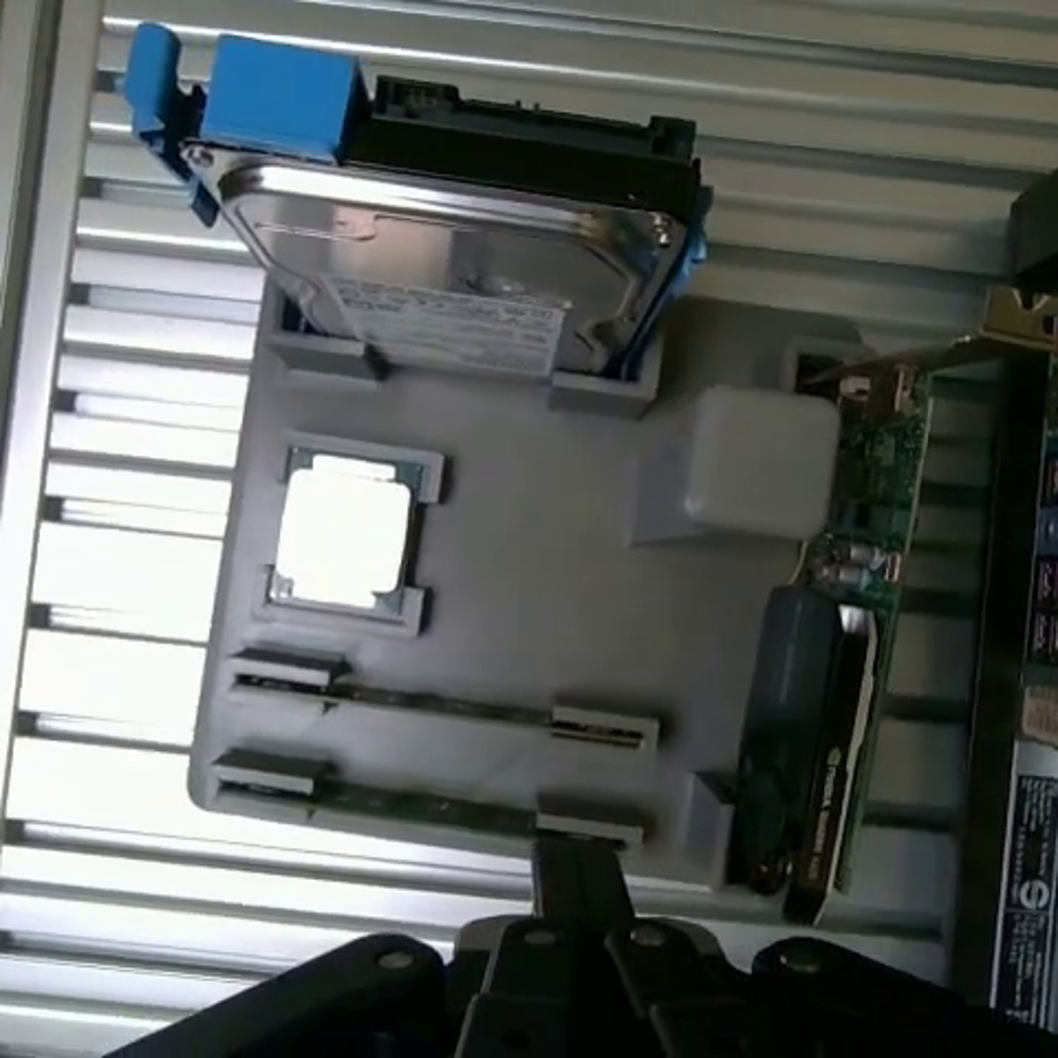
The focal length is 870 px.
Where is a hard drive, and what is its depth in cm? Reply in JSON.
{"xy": [466, 245], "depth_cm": 18.1}
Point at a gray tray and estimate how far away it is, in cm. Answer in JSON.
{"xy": [530, 598], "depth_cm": 30.9}
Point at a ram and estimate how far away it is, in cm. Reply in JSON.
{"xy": [430, 805], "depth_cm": 30.0}
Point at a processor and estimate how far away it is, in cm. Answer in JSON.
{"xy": [347, 536], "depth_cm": 29.6}
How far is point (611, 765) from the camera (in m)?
0.307
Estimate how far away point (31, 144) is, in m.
0.325
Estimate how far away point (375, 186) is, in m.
0.165
